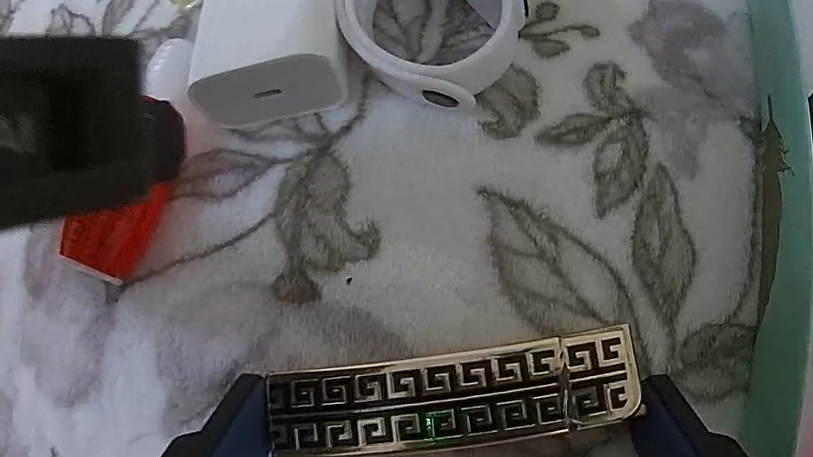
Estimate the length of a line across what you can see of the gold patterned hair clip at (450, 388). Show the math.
Real span ~ 2.0 cm
Edges: (446, 354), (459, 448)
Apparent span = sqrt((459 - 446)**2 + (448 - 354)**2) = 95 px
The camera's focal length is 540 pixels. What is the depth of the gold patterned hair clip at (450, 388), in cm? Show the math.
Distance = focal length * real span / apparent span = 540 * 2.0 / 95 = 11.4 cm
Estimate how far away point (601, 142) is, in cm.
13.5
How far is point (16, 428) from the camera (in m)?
0.123
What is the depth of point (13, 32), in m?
0.179
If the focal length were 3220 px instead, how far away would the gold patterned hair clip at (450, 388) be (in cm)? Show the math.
Distance = focal length * real span / apparent span = 3220 * 2.0 / 95 = 67.8 cm
